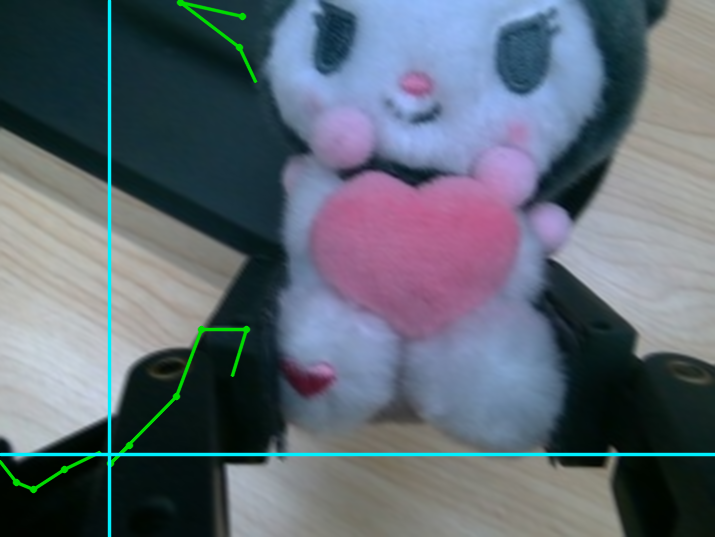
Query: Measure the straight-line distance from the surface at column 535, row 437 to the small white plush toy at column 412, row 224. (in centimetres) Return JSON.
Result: {"result_cm": 3.7}
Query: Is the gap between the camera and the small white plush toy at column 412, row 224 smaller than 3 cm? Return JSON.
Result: {"result": false}
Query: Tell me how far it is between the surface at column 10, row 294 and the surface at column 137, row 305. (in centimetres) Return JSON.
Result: {"result_cm": 4.7}
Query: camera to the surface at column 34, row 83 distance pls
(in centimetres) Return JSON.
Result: {"result_cm": 18.8}
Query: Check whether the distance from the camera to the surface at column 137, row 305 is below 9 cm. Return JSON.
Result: {"result": false}
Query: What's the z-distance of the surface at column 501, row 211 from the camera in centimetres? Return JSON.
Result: {"result_cm": 6.7}
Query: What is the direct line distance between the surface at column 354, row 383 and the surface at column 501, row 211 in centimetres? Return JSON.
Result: {"result_cm": 3.3}
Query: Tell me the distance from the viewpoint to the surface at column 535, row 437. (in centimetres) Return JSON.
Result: {"result_cm": 7.3}
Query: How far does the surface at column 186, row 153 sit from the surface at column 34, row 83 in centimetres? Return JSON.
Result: {"result_cm": 6.7}
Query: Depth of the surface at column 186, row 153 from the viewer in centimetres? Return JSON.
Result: {"result_cm": 18.4}
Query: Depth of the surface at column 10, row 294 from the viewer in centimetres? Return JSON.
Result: {"result_cm": 17.7}
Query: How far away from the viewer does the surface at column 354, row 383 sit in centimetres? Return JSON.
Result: {"result_cm": 7.3}
